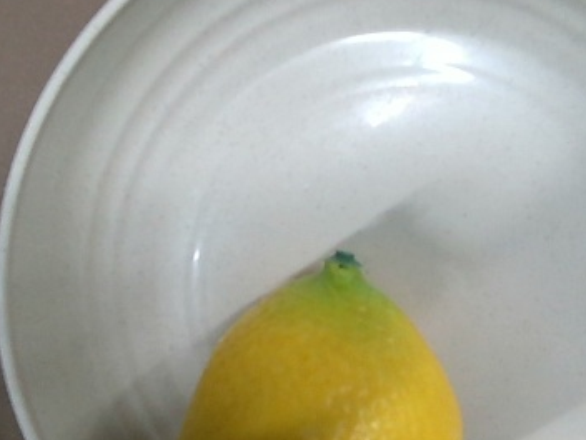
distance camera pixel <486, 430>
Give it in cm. 16.8 cm.
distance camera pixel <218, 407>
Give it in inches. 5.3 in.
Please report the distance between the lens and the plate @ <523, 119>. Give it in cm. 15.6 cm.
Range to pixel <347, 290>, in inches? 5.8 in.
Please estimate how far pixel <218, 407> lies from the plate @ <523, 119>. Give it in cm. 9.9 cm.
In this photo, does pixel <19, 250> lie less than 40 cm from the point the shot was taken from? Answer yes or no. Yes.
